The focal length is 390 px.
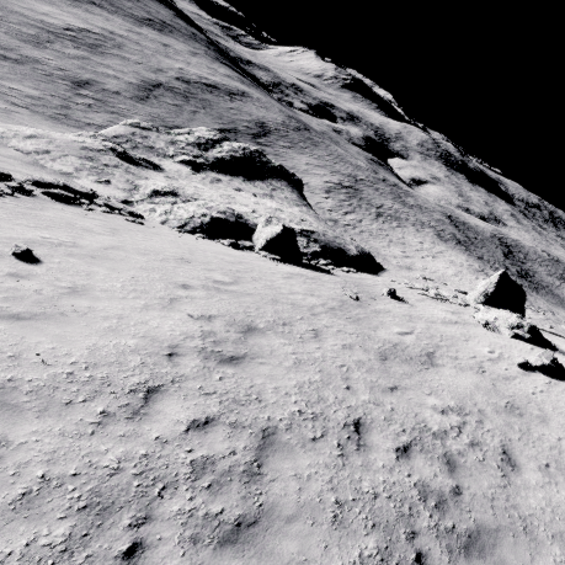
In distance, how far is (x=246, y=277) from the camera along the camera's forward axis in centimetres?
1507

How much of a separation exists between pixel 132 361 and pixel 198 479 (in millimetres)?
2918

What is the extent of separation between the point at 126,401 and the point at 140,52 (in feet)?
308

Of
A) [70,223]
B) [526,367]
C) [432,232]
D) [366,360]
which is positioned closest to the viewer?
[366,360]

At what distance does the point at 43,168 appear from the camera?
2515 centimetres

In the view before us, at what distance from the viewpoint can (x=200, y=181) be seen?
115ft

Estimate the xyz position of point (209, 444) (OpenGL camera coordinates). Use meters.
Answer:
(-1.15, -2.66, -6.35)

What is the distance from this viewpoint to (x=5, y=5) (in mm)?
72339

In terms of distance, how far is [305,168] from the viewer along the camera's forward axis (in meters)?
68.2

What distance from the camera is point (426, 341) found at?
45.3 feet

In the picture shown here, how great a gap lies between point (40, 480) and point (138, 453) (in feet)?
3.90

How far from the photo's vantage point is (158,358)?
26.5 feet

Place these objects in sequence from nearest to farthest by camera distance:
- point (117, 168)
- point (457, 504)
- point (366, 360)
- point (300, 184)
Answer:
1. point (457, 504)
2. point (366, 360)
3. point (117, 168)
4. point (300, 184)

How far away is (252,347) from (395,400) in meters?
3.81

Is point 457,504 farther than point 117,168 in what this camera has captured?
No

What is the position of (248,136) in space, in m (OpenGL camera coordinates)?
(-5.24, 24.04, -69.38)

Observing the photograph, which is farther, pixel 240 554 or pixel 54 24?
pixel 54 24

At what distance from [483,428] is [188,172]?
106 ft

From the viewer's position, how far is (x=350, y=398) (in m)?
8.86

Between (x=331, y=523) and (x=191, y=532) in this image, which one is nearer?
(x=191, y=532)

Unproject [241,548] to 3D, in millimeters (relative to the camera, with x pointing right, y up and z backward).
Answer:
(-520, -3494, -4943)

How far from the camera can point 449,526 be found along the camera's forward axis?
6.27 m

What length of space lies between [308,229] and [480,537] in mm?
24708
